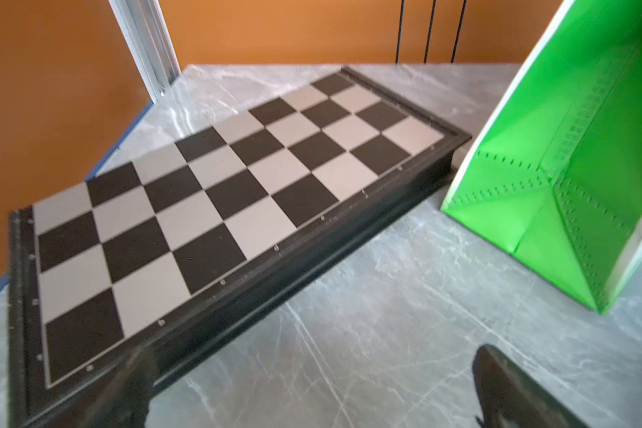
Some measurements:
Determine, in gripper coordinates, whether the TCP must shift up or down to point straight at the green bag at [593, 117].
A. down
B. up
B

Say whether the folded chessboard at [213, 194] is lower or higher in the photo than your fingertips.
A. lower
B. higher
B

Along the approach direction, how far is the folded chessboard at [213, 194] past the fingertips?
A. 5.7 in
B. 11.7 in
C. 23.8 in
A

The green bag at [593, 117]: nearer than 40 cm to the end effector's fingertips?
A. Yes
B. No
A

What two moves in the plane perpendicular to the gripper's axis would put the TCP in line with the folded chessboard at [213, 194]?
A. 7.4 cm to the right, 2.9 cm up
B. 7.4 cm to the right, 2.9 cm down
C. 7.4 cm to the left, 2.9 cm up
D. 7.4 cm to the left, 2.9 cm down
D

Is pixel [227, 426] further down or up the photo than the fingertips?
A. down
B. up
A

